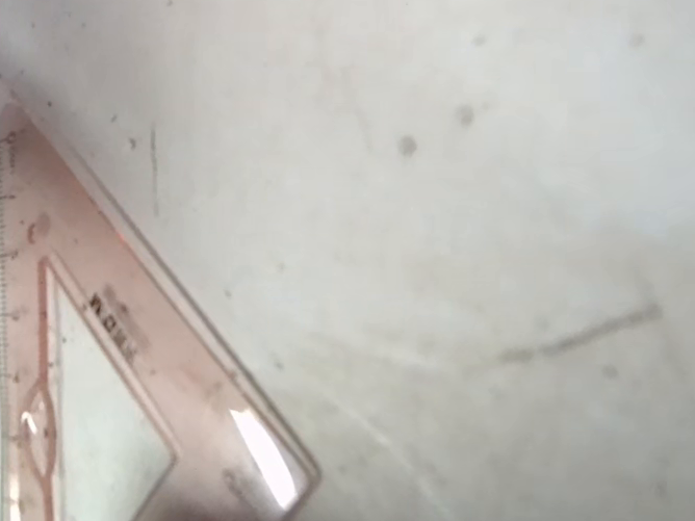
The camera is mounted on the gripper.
<question>What depth does the camera see the point at <147, 490> at?
A. 0.161 m B. 0.407 m C. 0.256 m D. 0.101 m</question>
<answer>D.</answer>
<question>What depth does the camera see the point at <81, 167> at?
A. 0.012 m B. 0.025 m C. 0.108 m D. 0.052 m</question>
<answer>C.</answer>
<question>What depth does the camera see the point at <24, 147> at?
A. 0.583 m B. 0.199 m C. 0.340 m D. 0.116 m</question>
<answer>D.</answer>
<question>What depth does the camera see the point at <586, 110> at?
A. 0.073 m B. 0.217 m C. 0.126 m</question>
<answer>A.</answer>
<question>What depth does the camera see the point at <275, 265> at?
A. 0.029 m B. 0.061 m C. 0.090 m D. 0.042 m</question>
<answer>C.</answer>
